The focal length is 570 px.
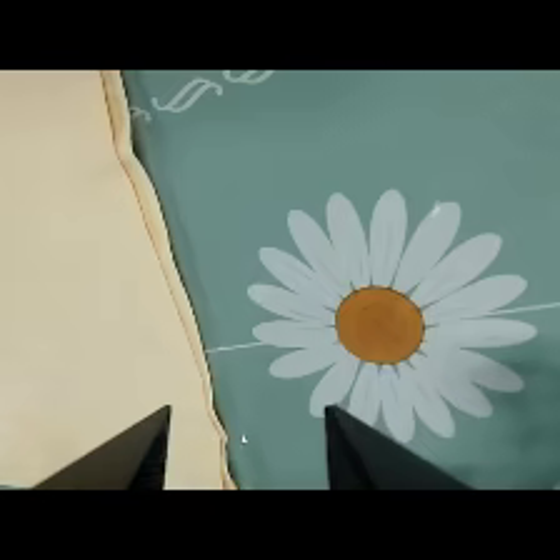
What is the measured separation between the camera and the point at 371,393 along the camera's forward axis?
286 millimetres

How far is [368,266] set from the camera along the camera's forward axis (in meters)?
0.25

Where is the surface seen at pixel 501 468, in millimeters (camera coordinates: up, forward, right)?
(-77, 282, 127)

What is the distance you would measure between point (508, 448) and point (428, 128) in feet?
0.52

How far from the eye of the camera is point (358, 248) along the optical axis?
0.825 ft

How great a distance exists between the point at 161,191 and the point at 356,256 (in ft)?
0.32

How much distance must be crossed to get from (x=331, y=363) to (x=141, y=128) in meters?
0.14

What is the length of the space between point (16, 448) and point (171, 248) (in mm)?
215

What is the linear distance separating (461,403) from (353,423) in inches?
4.64

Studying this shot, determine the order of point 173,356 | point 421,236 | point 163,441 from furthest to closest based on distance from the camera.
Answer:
1. point 173,356
2. point 421,236
3. point 163,441

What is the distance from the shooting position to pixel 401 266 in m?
0.25

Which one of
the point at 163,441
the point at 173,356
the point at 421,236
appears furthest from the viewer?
the point at 173,356

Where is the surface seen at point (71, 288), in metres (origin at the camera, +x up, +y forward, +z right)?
(0.013, 0.321, -0.096)

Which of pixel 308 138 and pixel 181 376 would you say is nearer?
pixel 308 138

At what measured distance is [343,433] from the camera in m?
0.17

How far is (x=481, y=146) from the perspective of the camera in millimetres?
215

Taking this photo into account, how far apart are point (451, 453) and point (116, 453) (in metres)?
0.20

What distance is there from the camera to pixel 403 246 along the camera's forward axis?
244 mm

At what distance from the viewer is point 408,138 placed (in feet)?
0.73

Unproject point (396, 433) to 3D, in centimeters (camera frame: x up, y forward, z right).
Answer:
(-6.3, 29.3, 7.8)

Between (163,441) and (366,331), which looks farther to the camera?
(366,331)

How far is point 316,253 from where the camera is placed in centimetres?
26.0

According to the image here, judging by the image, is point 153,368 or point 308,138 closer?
point 308,138
